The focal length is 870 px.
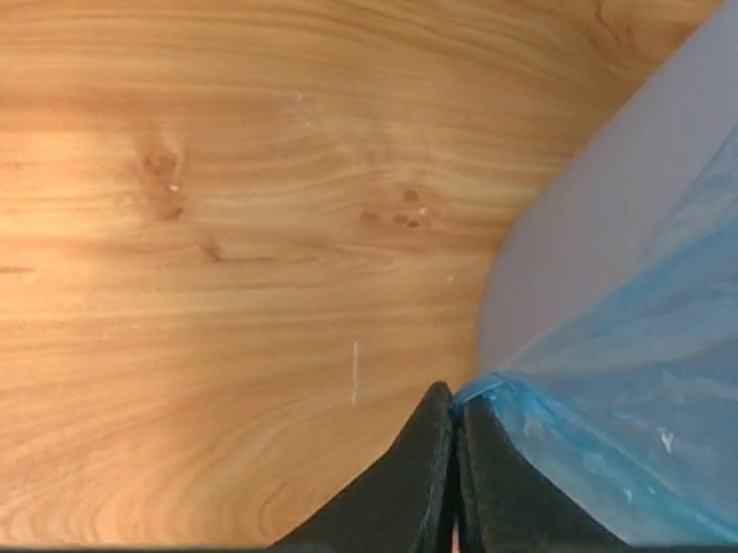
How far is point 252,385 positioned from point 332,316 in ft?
0.125

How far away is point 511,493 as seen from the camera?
0.313ft

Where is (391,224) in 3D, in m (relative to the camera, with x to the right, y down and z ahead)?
(0.009, -0.020, 0.335)

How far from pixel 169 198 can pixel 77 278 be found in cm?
4.2

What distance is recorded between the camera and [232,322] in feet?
1.021

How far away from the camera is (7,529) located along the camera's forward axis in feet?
0.916

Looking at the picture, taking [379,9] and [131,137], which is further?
[379,9]

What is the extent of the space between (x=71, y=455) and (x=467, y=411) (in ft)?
0.647

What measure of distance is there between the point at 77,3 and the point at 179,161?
0.069 m

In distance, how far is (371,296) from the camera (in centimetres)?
32.6

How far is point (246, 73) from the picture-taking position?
33.6 cm

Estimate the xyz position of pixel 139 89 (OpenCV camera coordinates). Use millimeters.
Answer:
(-82, -67, 324)

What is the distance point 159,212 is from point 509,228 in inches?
5.21

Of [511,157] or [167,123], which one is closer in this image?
[167,123]

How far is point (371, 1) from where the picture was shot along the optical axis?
0.356m

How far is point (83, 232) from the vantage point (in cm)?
30.7

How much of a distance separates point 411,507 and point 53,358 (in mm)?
230

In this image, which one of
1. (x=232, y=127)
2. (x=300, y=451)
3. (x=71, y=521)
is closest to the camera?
(x=71, y=521)

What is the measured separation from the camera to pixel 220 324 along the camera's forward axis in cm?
31.1

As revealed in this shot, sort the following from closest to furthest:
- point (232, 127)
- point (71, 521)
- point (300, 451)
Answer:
point (71, 521) → point (300, 451) → point (232, 127)

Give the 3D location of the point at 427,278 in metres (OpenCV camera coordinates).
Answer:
(0.023, 0.001, 0.333)

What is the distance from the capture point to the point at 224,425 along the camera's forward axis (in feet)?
0.992

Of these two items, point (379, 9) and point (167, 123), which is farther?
point (379, 9)
